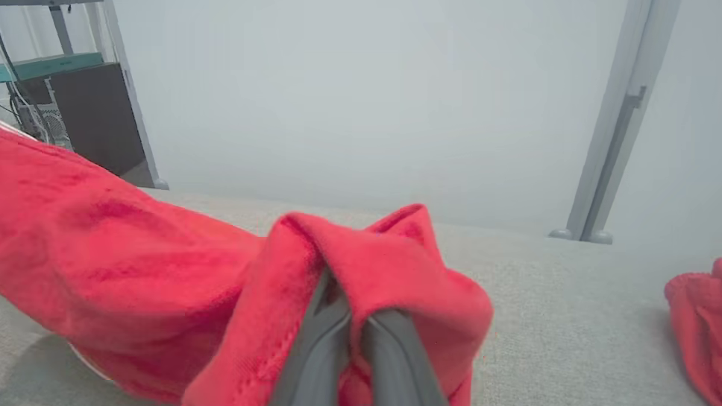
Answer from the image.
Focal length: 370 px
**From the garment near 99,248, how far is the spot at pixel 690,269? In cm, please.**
49.8 centimeters

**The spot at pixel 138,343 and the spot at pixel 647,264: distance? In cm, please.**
44.7 centimeters

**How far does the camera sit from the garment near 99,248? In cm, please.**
15.3 centimeters

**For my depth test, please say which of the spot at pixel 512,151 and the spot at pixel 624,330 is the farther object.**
The spot at pixel 512,151

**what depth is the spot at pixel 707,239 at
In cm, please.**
63.5 centimeters

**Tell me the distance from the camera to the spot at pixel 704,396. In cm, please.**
22.2 centimeters

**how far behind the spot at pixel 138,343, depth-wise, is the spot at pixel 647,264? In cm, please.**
22.5 centimeters

